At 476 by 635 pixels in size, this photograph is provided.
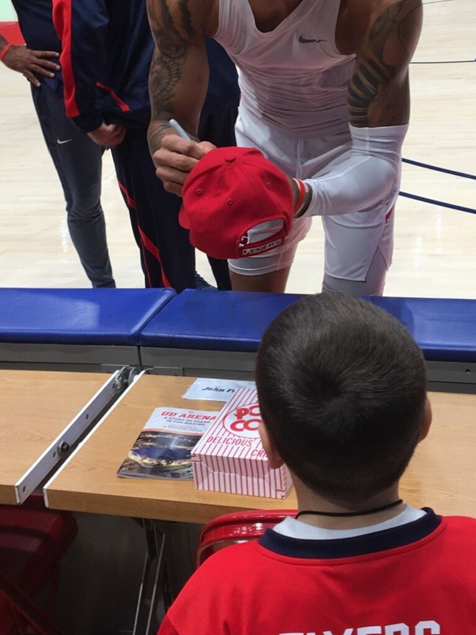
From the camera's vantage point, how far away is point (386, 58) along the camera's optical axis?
7.12 feet

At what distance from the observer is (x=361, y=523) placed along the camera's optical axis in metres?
1.07

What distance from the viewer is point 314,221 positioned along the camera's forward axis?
4580mm

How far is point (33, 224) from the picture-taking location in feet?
15.8

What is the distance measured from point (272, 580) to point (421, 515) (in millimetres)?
164

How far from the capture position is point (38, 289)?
2.47m

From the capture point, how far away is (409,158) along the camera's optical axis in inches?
205

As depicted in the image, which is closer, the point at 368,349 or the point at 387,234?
the point at 368,349

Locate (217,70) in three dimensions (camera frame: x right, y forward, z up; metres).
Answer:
(-0.06, 2.96, 0.71)

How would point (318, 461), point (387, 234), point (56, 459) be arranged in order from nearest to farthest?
point (318, 461), point (56, 459), point (387, 234)

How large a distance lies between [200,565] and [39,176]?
4402 millimetres

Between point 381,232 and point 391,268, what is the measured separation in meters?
1.55

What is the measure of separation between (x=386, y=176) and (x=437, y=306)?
33cm

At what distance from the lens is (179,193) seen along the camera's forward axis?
210 centimetres

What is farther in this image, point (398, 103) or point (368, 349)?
point (398, 103)

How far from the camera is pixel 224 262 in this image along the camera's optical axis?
11.1 feet

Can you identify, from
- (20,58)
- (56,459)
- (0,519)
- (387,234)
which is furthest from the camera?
(20,58)

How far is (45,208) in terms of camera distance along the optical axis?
5028 mm

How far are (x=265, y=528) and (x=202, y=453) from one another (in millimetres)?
290

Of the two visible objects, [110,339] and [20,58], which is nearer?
[110,339]

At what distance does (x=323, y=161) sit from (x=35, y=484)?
114 cm

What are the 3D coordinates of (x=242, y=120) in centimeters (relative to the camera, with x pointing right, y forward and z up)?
(1, 262, 50)

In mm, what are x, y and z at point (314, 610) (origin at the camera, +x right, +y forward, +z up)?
(73, 1044, -281)
